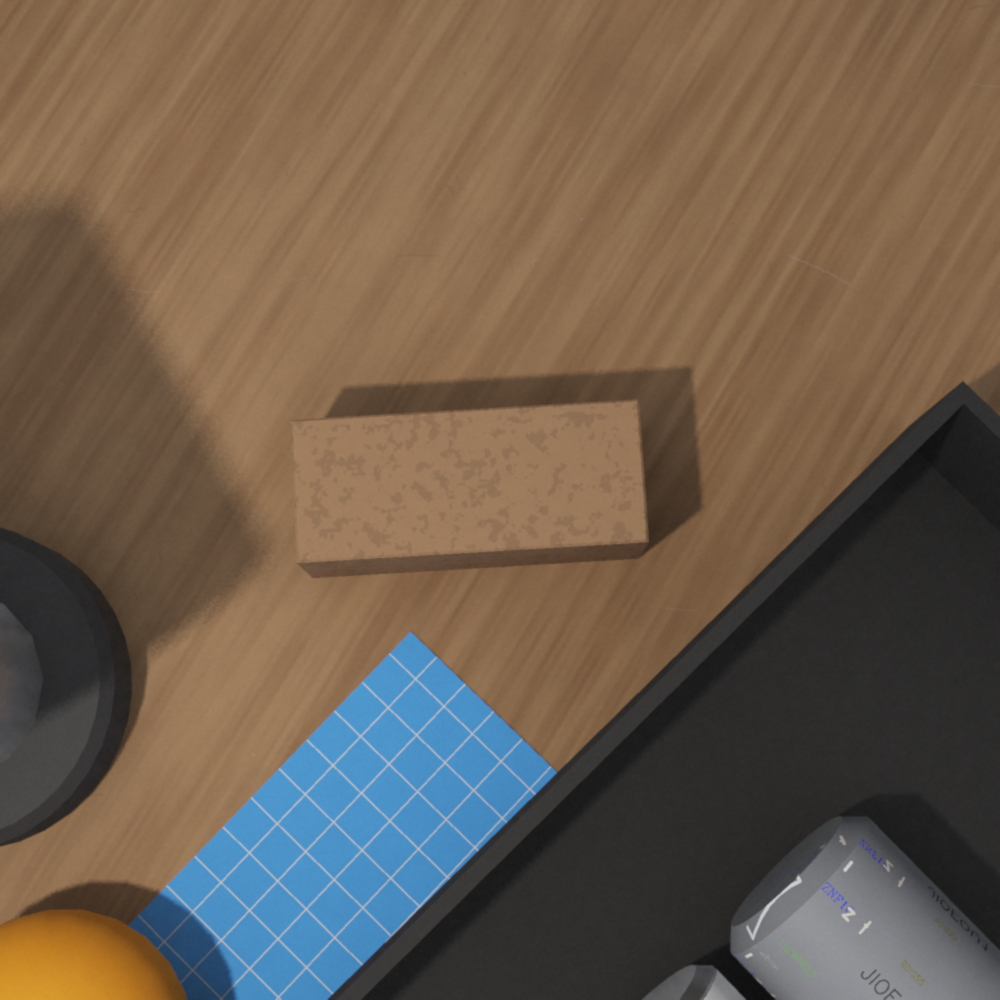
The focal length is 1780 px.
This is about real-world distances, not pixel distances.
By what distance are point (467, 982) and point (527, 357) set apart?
213mm

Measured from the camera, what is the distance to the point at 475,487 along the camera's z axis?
22.35 inches

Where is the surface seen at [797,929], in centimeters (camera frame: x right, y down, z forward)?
(8.9, 12.9, 53.5)

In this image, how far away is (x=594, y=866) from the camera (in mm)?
595

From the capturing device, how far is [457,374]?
0.623 metres

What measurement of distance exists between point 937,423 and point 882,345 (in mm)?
87

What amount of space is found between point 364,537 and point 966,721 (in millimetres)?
213

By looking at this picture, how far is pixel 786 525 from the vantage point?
615mm

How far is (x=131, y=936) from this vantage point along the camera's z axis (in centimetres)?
55.2

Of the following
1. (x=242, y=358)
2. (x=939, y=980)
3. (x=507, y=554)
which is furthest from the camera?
(x=242, y=358)

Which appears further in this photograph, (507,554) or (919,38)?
(919,38)

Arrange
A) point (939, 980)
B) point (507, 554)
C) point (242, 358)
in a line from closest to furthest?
point (939, 980), point (507, 554), point (242, 358)

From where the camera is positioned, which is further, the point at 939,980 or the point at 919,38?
the point at 919,38

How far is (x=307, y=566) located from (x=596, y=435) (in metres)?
0.102

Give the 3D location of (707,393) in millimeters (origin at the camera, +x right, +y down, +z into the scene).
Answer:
(72, -37, 622)

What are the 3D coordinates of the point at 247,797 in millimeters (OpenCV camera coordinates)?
(-85, 100, 602)

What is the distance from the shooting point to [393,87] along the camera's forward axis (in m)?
0.638

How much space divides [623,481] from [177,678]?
0.553 feet

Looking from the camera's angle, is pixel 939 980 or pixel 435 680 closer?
pixel 939 980

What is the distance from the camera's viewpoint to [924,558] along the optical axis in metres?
0.609

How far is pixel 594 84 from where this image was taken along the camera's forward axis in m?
0.638

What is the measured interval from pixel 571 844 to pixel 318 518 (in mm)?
140

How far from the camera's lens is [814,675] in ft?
1.981
